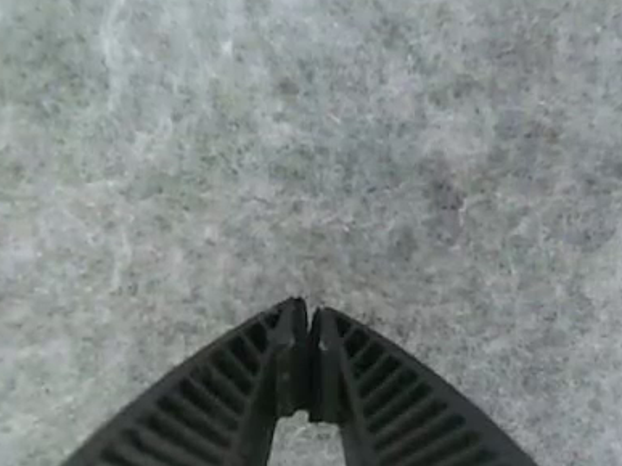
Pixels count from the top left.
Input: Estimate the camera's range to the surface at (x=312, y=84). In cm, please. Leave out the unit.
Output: 13.9
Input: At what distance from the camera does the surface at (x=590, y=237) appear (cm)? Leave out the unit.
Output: 14.6
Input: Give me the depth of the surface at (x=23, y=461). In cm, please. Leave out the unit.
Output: 14.2
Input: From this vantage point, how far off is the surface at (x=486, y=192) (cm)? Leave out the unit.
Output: 14.3
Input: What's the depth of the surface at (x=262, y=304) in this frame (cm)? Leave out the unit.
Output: 14.3
